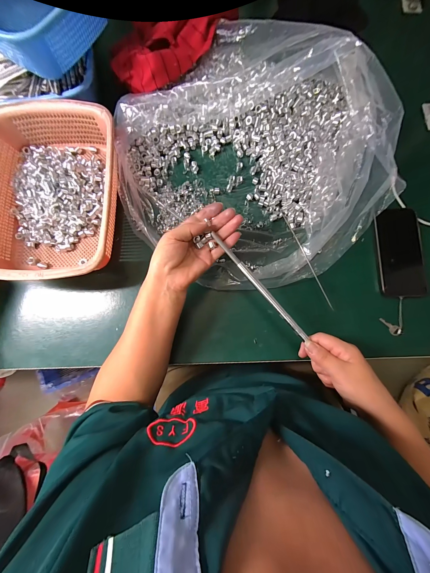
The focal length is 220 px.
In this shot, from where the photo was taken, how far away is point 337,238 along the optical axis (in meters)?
0.392

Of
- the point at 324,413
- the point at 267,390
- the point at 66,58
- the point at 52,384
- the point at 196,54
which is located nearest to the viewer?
the point at 324,413

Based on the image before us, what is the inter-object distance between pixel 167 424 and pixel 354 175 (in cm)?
47.3

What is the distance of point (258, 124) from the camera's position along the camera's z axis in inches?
16.41

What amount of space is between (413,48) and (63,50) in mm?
698

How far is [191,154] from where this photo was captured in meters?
0.433

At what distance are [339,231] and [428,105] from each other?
0.329 metres

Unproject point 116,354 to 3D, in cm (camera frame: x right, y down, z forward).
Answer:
(-14.0, 9.7, 31.8)

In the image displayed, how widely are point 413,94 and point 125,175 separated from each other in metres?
0.642

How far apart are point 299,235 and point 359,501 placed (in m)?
0.356

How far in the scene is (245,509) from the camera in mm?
153

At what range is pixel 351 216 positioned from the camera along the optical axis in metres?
0.386

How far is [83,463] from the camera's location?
0.640 feet

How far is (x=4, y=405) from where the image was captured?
104.2 cm

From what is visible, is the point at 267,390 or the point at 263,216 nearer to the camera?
the point at 267,390

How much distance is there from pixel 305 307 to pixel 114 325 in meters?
0.339

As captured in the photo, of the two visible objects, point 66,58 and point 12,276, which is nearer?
point 12,276

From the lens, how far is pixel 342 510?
15.3cm

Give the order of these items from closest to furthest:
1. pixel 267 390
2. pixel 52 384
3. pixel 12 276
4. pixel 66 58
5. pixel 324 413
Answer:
pixel 324 413
pixel 267 390
pixel 12 276
pixel 66 58
pixel 52 384

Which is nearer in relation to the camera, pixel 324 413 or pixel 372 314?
pixel 324 413

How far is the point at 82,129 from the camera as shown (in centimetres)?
39.6

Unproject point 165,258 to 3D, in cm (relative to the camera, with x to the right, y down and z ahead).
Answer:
(-6.7, -3.8, 30.1)

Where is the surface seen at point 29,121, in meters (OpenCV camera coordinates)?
(-0.321, -0.285, 0.384)
